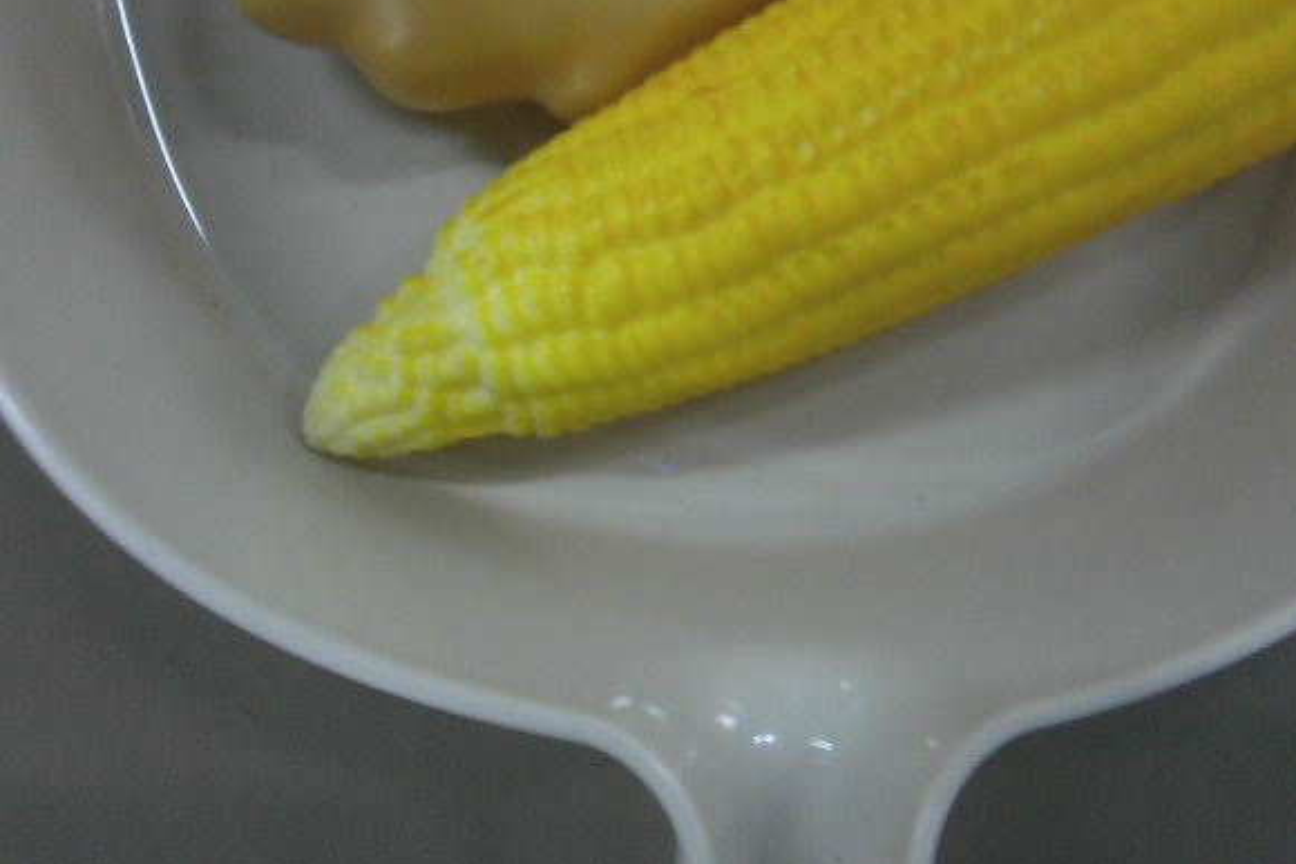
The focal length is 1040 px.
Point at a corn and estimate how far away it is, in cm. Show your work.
Location: (941, 114)
Edge pixels: (780, 3), (922, 314)
Size in the image = sqrt((922 - 780)**2 + (314 - 3)**2) = 342 px
Real size ~ 4.7 cm
Depth = focal length * real size / size in the image = 1040 * 4.7 / 342 = 14.3 cm
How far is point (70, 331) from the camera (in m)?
0.14
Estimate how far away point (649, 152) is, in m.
0.14
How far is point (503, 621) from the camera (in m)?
0.15
